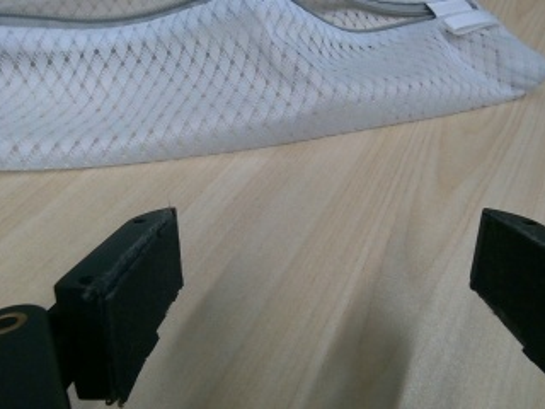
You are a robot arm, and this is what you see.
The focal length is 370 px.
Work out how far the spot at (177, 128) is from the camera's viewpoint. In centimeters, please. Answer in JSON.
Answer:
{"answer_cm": 15.0}
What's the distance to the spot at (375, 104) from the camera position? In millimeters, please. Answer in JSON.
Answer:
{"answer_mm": 167}
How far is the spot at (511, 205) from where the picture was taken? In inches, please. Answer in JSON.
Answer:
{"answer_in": 5.8}
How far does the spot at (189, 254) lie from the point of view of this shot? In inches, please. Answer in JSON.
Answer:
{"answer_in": 5.0}
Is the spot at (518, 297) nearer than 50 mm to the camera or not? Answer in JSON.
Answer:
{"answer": false}
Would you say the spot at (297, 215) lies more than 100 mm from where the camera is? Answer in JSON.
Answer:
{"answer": true}
